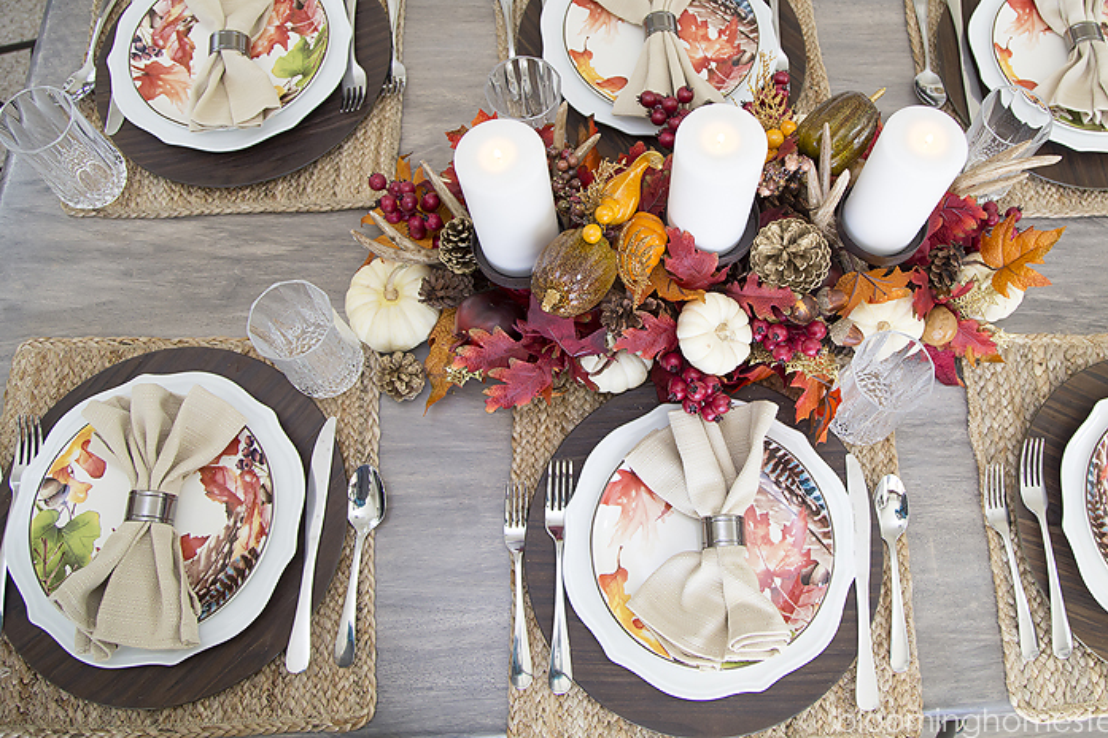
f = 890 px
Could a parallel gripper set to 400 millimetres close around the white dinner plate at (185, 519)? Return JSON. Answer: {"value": true}
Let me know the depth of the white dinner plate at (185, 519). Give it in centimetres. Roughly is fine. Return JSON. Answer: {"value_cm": 81}
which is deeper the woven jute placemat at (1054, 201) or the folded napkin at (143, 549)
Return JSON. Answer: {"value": "woven jute placemat"}
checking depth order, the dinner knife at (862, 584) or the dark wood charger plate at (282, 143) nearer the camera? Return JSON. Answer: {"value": "dinner knife"}
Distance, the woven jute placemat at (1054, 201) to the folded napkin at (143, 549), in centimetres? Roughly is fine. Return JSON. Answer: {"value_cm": 98}
